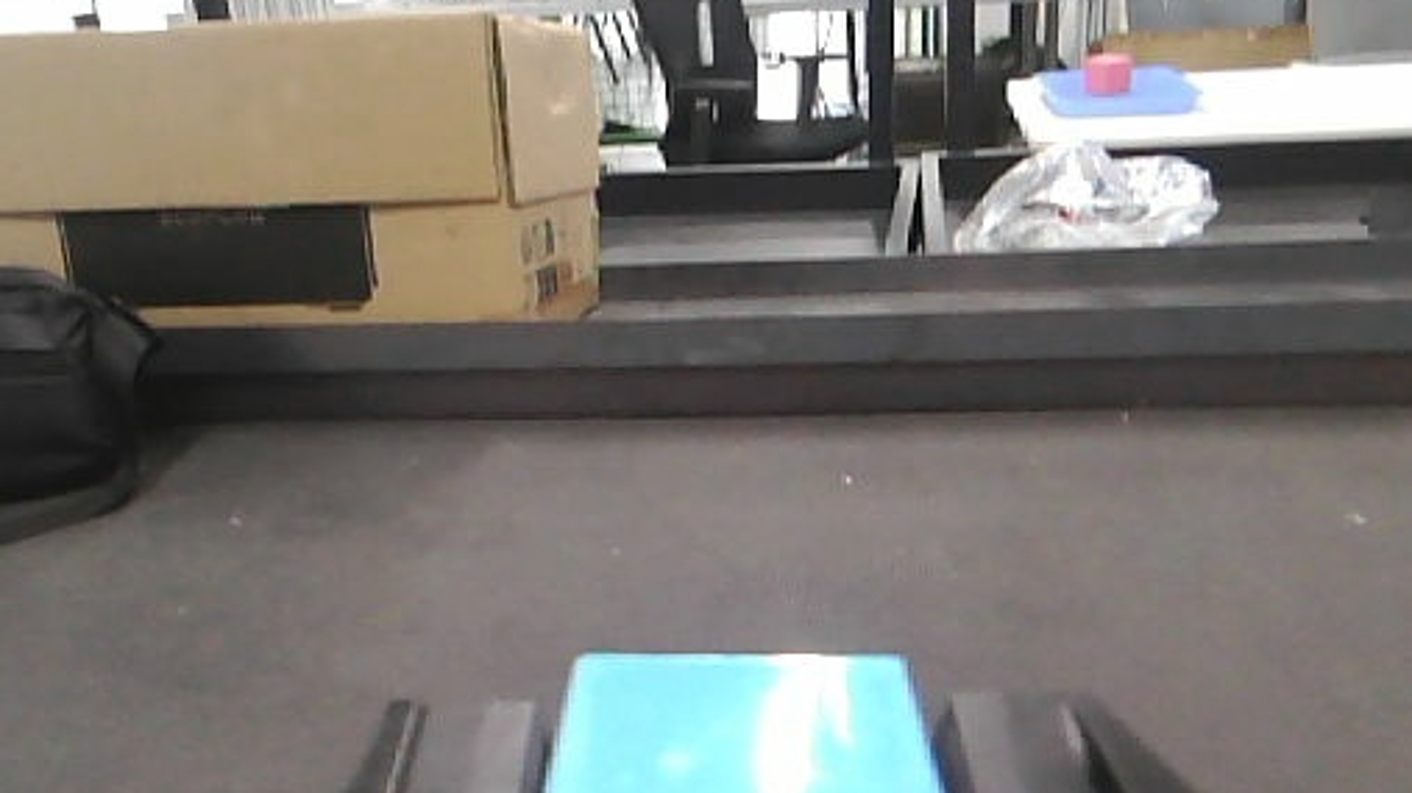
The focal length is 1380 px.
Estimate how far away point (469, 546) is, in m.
0.840
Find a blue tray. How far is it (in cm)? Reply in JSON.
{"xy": [1159, 87], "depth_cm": 222.5}
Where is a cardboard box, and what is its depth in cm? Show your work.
Location: (366, 165)
Endpoints: (244, 25), (253, 320)
Span in the image = sqrt((253 - 244)^2 + (320 - 25)^2) = 295 px
Physical span: about 21.3 cm
Distance = focal length * physical span / span in the image = 1380 * 21.3 / 295 = 99.6 cm
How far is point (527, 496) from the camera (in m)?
0.900
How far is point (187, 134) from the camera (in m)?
0.997
